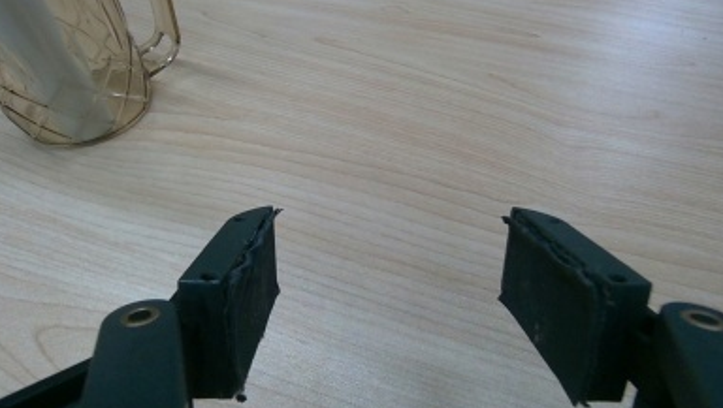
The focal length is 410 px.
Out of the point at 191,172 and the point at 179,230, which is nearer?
the point at 179,230

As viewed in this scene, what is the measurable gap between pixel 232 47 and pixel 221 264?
23.3 cm

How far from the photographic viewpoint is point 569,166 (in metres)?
0.208

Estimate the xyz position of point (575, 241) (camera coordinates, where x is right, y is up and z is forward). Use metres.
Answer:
(0.044, -0.008, 0.085)

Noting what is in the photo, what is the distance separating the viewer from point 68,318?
0.155 metres

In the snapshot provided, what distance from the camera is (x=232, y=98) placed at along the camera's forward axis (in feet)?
0.774

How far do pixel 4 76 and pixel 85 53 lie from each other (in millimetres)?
33

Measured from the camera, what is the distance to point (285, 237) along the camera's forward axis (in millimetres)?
180

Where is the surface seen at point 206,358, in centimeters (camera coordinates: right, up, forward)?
(-2.7, -2.7, 7.0)

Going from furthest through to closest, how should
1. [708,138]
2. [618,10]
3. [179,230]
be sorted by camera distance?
[618,10]
[708,138]
[179,230]

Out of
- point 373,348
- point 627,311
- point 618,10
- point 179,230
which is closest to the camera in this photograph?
point 627,311

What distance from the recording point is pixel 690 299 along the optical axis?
0.542 ft

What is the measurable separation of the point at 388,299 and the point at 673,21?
0.302 m

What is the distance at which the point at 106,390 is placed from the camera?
0.051 metres

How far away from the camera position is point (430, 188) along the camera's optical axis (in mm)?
198

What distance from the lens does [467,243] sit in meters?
0.180

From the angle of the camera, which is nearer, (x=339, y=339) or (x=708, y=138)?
(x=339, y=339)

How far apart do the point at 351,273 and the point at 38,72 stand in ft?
0.537

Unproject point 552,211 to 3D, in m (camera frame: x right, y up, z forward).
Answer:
(0.089, -0.004, 0.191)

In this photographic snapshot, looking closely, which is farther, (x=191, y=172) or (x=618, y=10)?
(x=618, y=10)

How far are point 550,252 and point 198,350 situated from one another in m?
0.070

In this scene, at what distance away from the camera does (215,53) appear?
0.865ft

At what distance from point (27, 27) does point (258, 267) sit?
0.537 ft
